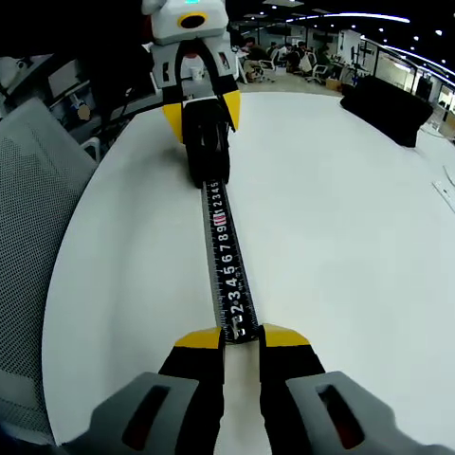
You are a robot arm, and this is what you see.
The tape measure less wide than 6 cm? Yes
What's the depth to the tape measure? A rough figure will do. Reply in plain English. Estimated at 13 cm.
